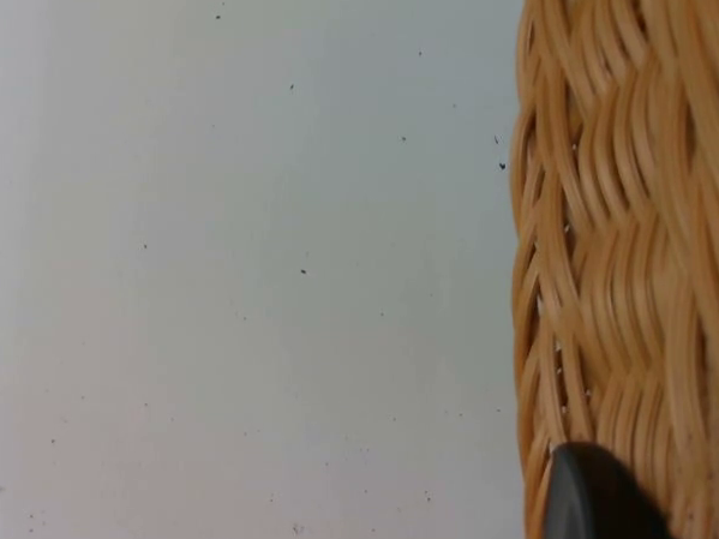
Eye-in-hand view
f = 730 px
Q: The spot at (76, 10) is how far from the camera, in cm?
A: 24.5 cm.
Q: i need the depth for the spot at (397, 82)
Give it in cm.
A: 28.8 cm.
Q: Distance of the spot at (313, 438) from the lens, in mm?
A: 246 mm.
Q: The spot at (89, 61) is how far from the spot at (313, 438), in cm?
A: 14.4 cm.
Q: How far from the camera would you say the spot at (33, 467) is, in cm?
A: 21.2 cm.
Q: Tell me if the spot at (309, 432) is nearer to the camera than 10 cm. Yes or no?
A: No.
